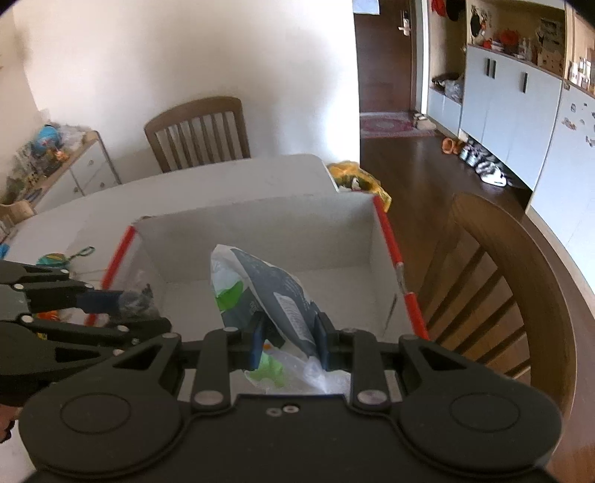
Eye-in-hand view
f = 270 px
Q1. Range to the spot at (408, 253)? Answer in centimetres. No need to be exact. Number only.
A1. 132

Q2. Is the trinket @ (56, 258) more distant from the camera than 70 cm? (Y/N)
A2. N

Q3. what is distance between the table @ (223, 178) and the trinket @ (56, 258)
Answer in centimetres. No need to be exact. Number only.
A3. 37

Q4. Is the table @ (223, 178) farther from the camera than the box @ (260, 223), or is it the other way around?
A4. table

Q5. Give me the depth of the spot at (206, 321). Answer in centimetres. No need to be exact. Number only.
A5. 31

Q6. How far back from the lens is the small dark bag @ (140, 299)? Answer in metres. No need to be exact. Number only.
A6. 0.18

